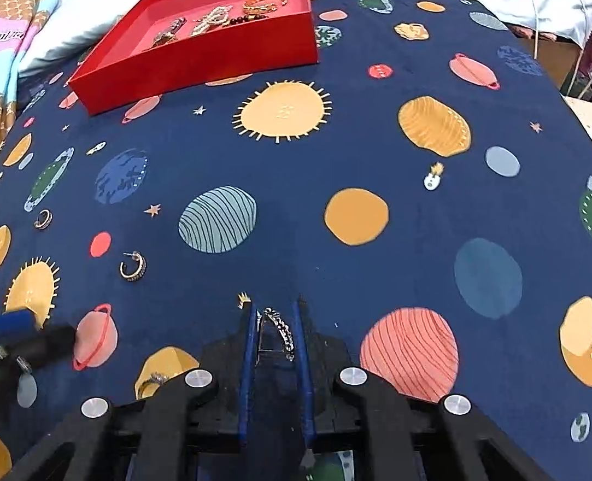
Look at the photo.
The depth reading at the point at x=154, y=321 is 16.9 centimetres.
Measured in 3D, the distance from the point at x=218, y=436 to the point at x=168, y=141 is 22.6 centimetres.
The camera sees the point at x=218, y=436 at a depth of 6.6 centimetres.
